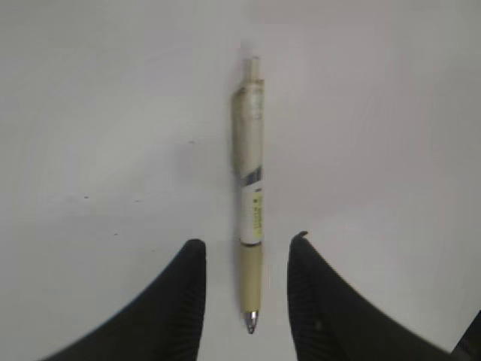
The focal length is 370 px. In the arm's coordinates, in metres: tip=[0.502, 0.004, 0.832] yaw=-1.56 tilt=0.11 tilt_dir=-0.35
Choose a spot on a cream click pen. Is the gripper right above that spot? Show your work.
Cream click pen: pixel (252, 202)
Spot straight below the gripper: (240, 197)
Offset right in the picture: about 0.006 m
Offset up in the picture: about -0.003 m
Picture right, in the arm's axes = (cos(yaw), sin(yaw)) = (cos(-1.56), sin(-1.56)) = (0.011, -1.000)
Picture up, in the arm's axes = (-sin(yaw), cos(yaw)) = (1.000, 0.011)
Move = offset right * picture right + offset up * picture up = 0.006 * (0.011, -1.000) + (-0.003) * (1.000, 0.011) = (-0.003, -0.006) m
Goal = tip + move = (0.502, 0.004) + (-0.003, -0.006) = (0.499, -0.002) m
Distance to move = sqrt((-0.003)^2 + (-0.006)^2) = 0.007 m
Lined up (within 0.02 m)? 0.007 < 0.02, so yes
